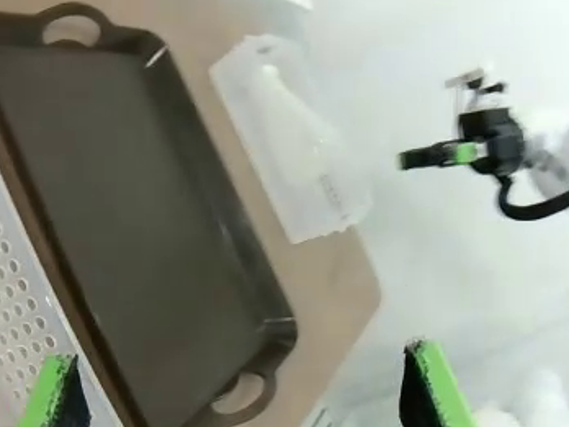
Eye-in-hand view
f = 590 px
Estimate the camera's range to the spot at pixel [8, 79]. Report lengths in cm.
43.9 cm
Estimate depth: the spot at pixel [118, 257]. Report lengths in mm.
479 mm
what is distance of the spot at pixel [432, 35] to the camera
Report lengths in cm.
147.8 cm
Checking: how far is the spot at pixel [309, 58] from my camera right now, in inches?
62.1 in
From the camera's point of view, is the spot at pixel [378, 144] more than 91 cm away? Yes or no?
Yes
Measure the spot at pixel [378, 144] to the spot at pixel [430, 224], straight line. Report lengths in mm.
290 mm
